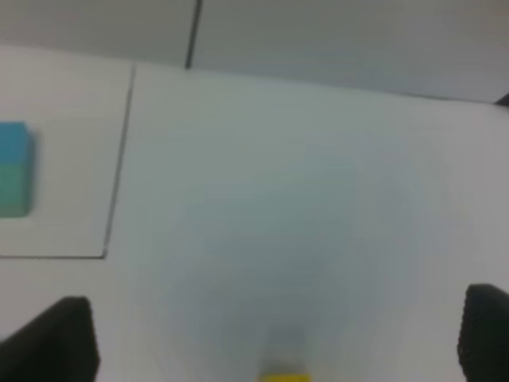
Splitting the photo down the middle, which half would be wrong to throw away if the teal-green block at pixel (13, 174) is needed, right or left?
Left.
To line up the gripper with the sky blue block at pixel (14, 137), which way, left or right, should the sky blue block at pixel (14, 137) be moved in the camera's view?
Right.
